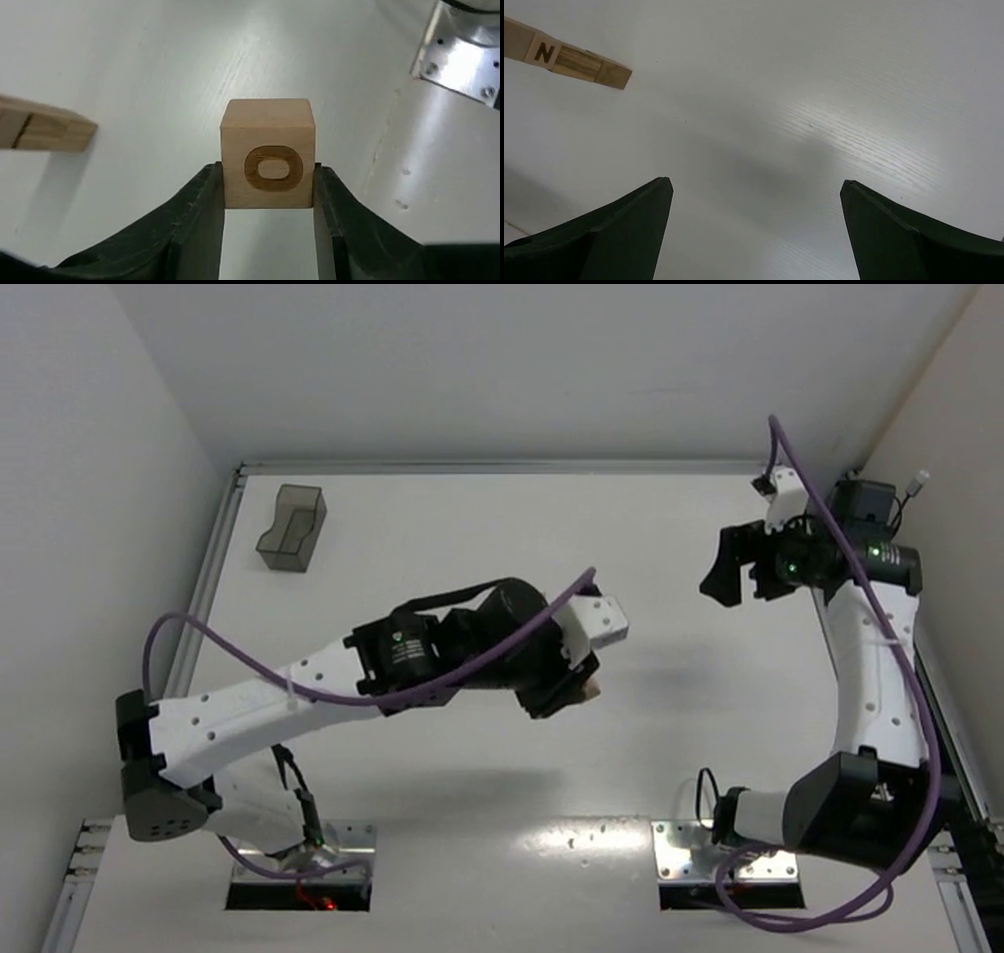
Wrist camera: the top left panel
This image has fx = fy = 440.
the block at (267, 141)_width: 3.0 centimeters.
